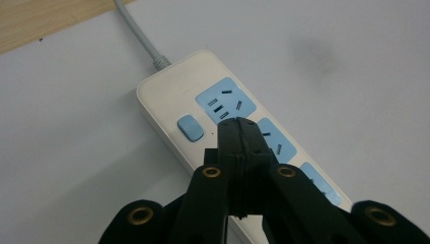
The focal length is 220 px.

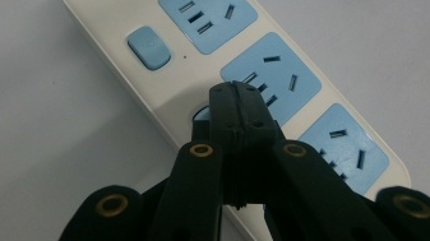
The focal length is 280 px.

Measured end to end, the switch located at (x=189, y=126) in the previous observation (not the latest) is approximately 19 mm.
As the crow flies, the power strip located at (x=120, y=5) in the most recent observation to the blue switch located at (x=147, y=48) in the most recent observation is 23 mm.
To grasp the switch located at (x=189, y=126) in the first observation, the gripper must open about 13 mm.
